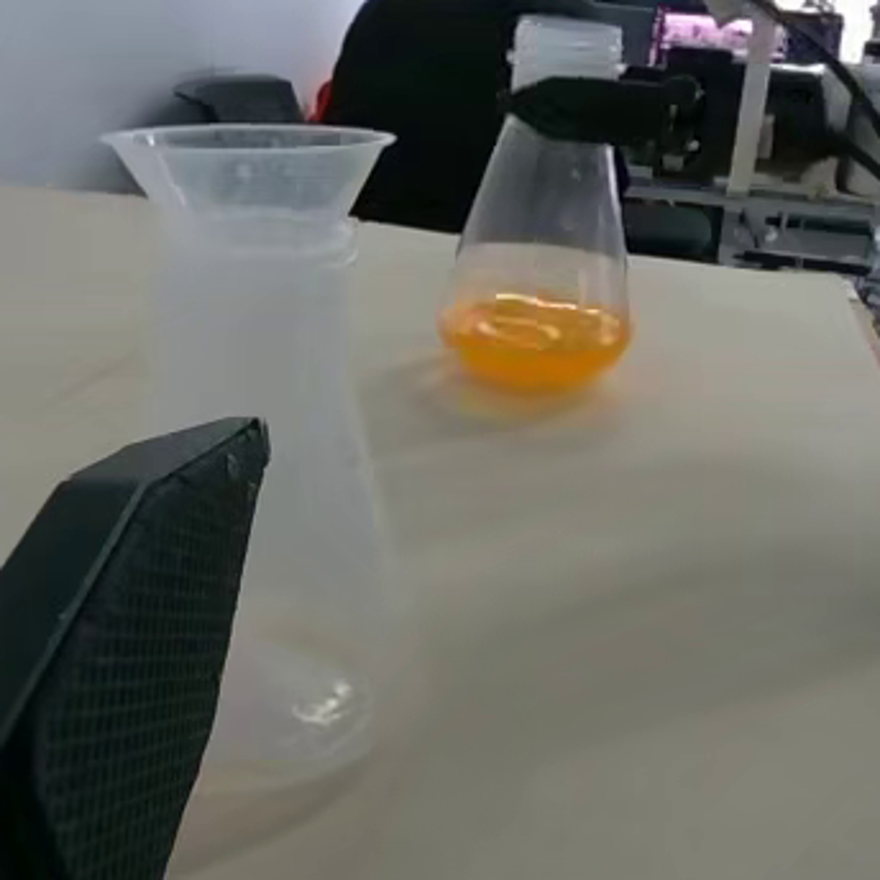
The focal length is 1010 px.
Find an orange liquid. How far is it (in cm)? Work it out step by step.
Location: (518, 341)
Edge pixels: (442, 330), (616, 357)
Size in pixels = sqrt((616 - 442)^2 + (357 - 330)^2) = 176 px
Actual size ≈ 8.0 cm
Depth = focal length * actual size / size in pixels = 1010 * 8.0 / 176 = 45.9 cm
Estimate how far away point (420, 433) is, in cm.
45.7
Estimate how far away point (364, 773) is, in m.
0.243
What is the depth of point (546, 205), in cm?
42.3
